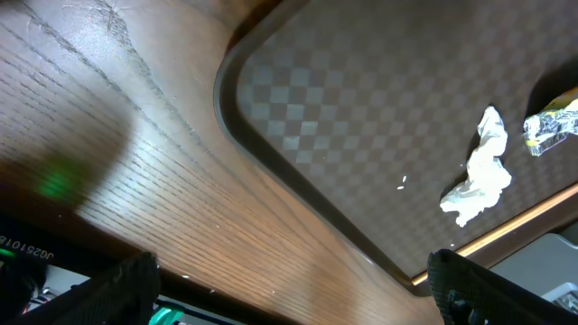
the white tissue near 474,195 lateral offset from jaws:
182 millimetres right
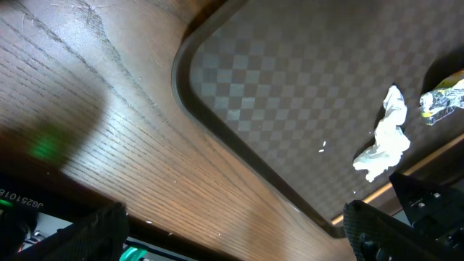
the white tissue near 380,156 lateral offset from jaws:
183 millimetres right
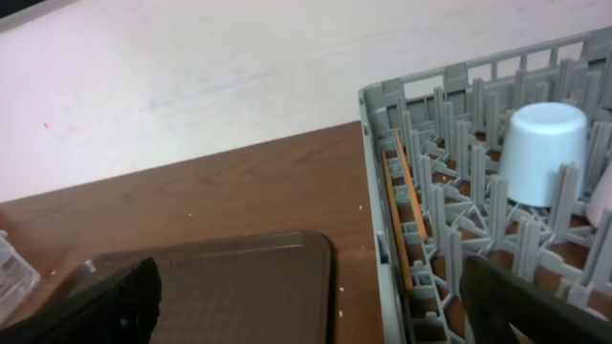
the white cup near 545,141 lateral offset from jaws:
216 millimetres right
